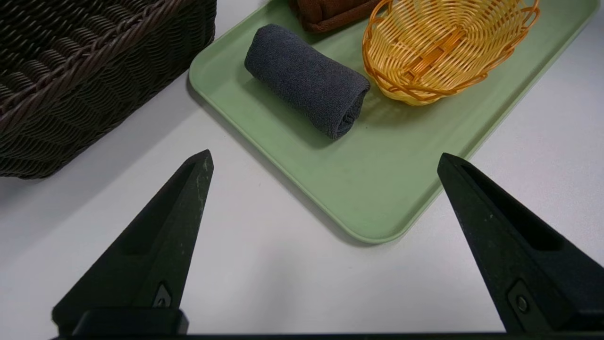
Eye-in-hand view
Q1. What gripper opening do I need for the dark-grey cloth towel?
A1. 0.050 m

